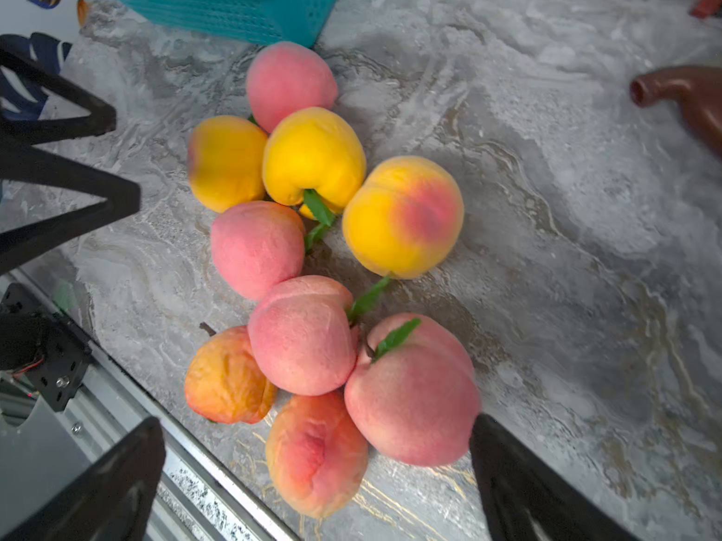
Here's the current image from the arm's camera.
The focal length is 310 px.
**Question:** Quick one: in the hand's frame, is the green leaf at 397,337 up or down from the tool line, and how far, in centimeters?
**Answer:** 3.4 cm down

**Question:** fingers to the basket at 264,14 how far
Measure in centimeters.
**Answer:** roughly 31.4 cm

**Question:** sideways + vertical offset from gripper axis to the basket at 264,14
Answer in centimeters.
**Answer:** 5.2 cm to the left, 14.4 cm up

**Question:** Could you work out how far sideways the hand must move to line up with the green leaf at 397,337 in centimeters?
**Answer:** 4.4 cm to the right

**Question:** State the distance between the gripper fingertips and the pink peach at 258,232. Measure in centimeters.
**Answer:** roughly 15.3 cm

